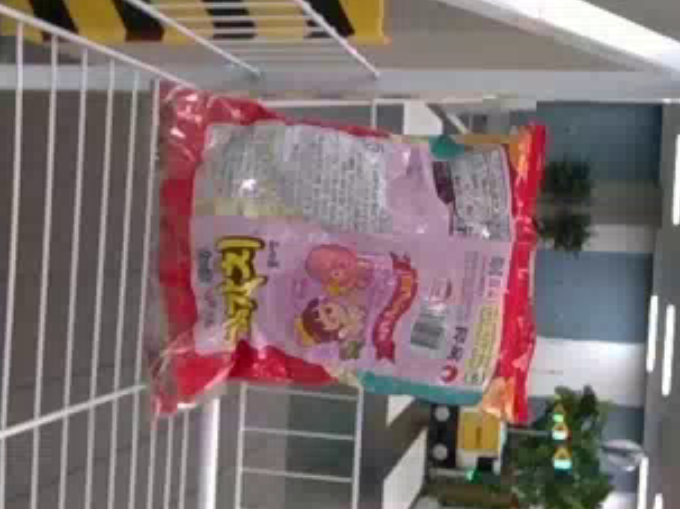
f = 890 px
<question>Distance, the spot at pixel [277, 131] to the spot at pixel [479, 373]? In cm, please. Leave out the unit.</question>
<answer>17.5</answer>
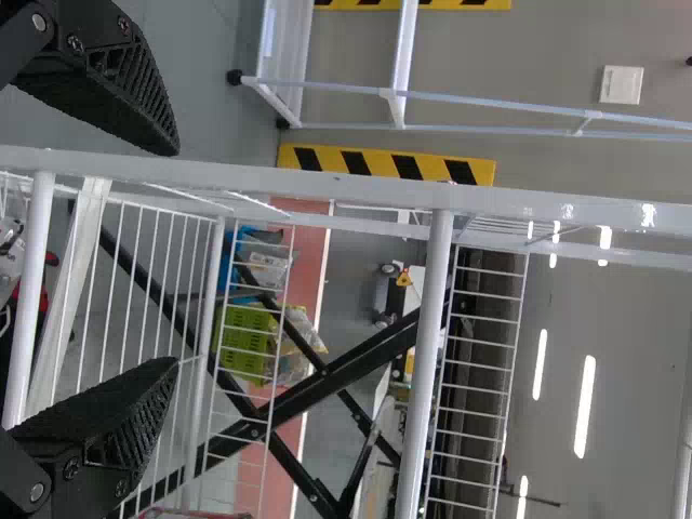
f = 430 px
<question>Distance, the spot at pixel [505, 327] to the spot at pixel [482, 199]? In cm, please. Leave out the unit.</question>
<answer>27.3</answer>
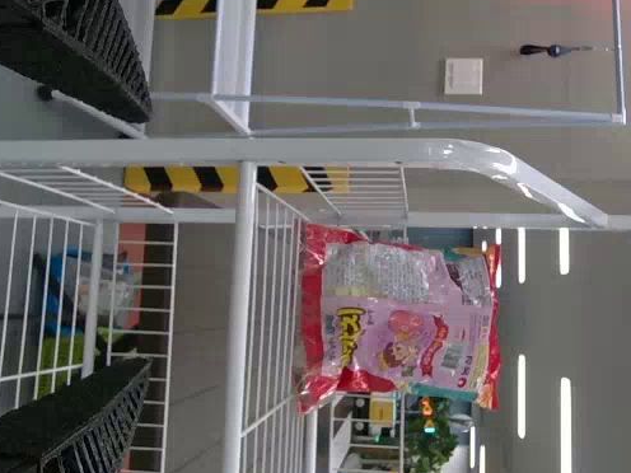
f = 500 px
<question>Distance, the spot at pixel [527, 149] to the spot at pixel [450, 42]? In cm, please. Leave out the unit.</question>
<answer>43.5</answer>
